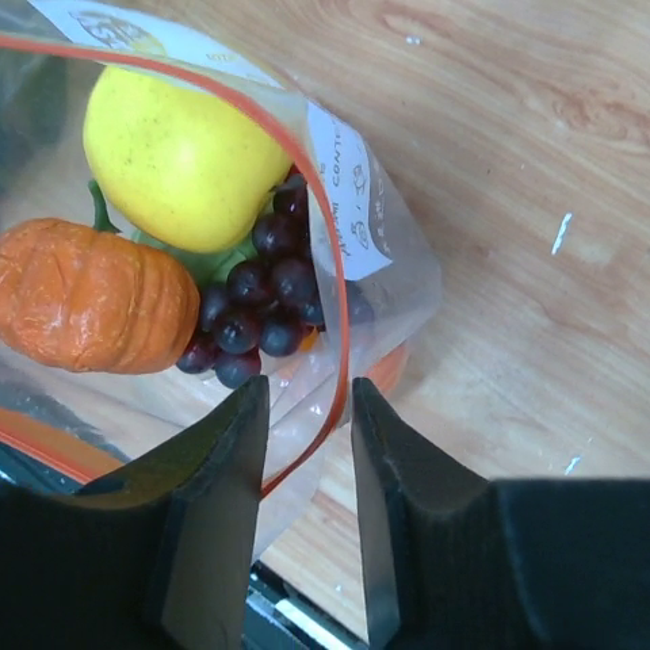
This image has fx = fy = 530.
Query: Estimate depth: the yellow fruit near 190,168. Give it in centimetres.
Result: 17.1 cm
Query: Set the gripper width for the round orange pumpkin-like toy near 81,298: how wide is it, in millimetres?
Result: 72 mm
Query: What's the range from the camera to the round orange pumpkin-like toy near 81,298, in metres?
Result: 0.178 m
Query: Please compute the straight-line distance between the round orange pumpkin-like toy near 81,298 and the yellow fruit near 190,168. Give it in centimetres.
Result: 5.7 cm
